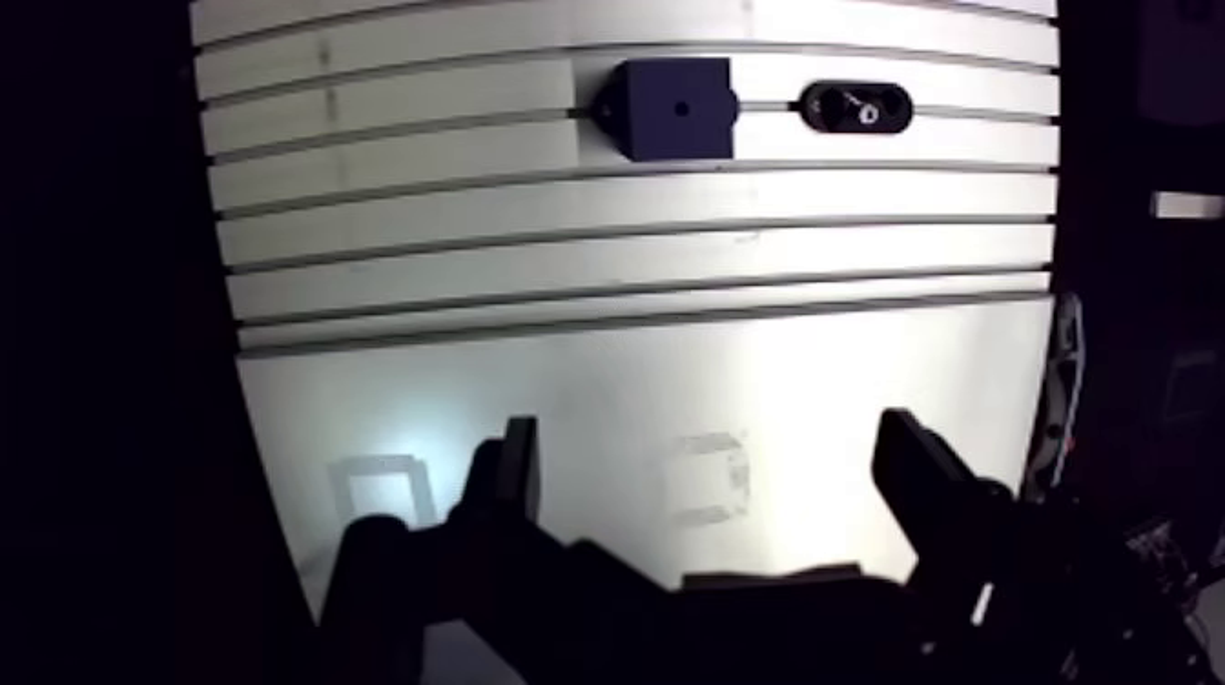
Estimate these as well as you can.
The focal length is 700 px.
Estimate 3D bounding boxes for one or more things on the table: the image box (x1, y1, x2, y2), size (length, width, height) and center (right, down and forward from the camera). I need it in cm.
- dark blue box: [591, 58, 740, 162], [9.7, 7.3, 7.2], [3.8, -17.5, 50.8] cm
- black oval plastic part: [797, 82, 913, 135], [9.8, 4.3, 5.4], [20.7, -19.3, 52.6] cm

